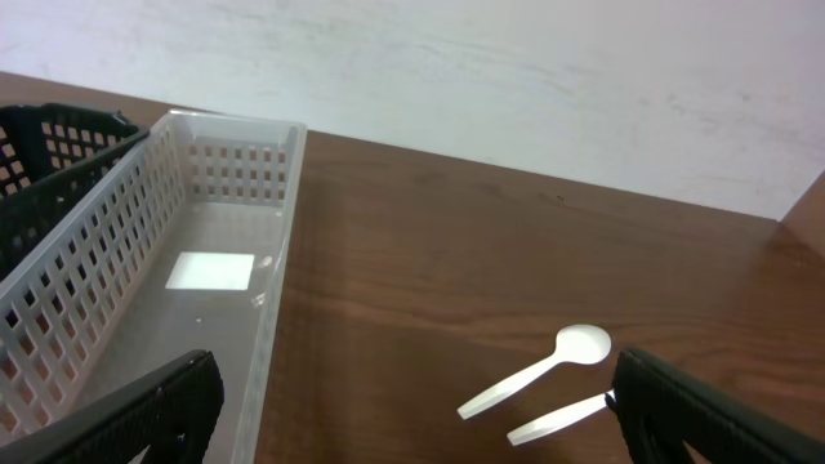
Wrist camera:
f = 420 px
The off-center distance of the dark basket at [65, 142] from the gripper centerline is 29.8 cm left.
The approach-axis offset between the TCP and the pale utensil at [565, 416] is 13.1 cm.
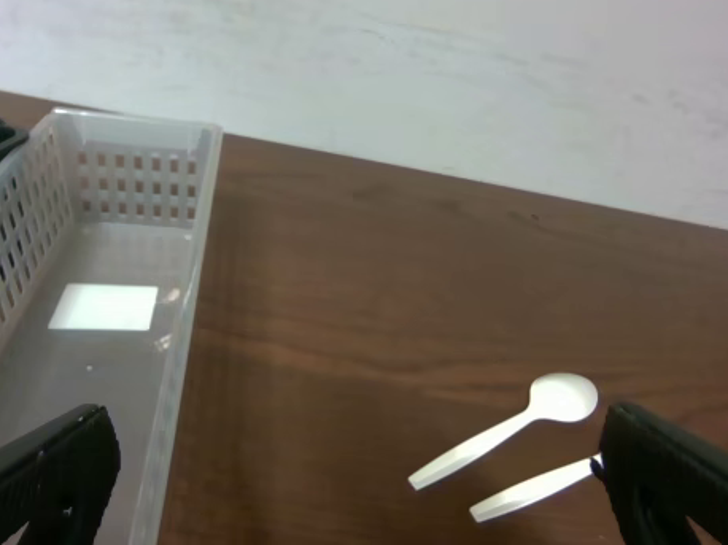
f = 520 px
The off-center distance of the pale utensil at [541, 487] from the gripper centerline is 10.4 cm right.
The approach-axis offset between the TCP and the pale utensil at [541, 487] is 13.1 cm.
